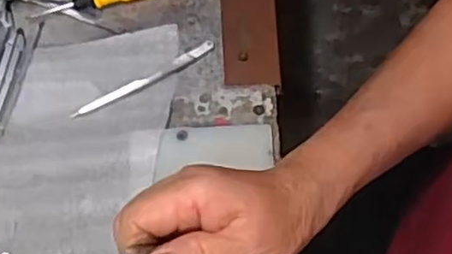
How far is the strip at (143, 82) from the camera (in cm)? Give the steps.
Endpoints: (75, 117), (214, 45)
Real size ≈ 10.9 cm
Size in the image = √((214 - 75)² + (117 - 45)²) = 157 px
Focal length ≈ 610 px
Distance from the camera = focal length · real size / size in the image = 610 · 10.9 / 157 = 42.4 cm
